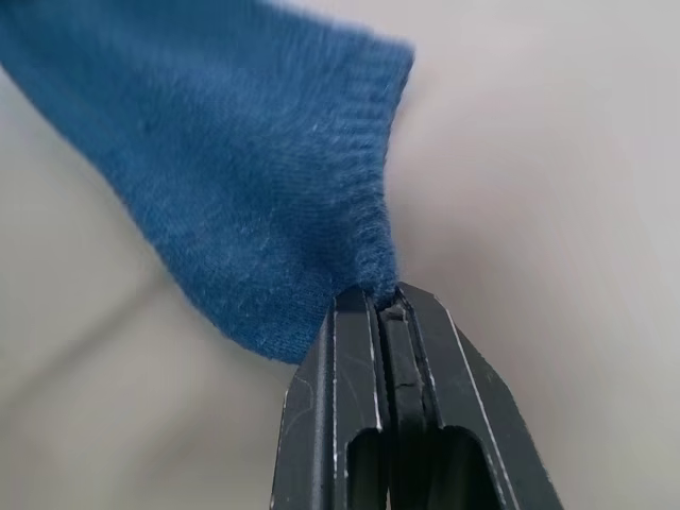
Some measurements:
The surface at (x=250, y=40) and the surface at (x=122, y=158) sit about 48 mm from each other.
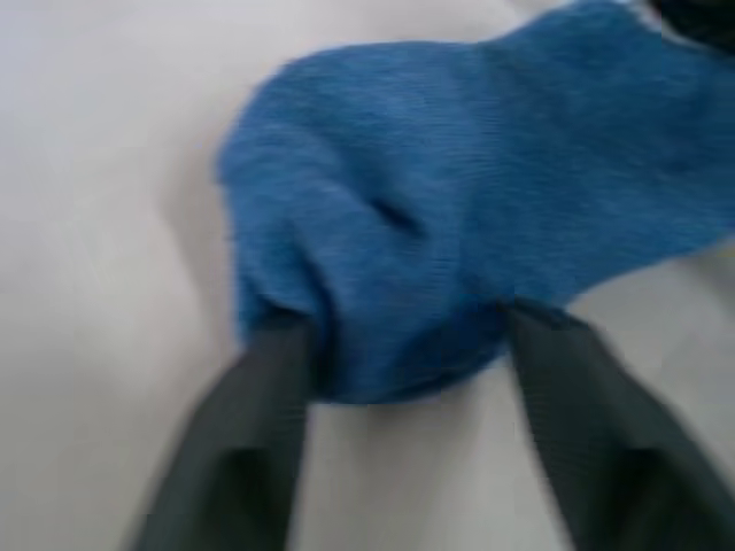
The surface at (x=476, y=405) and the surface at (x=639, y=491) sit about 39 mm from each other.
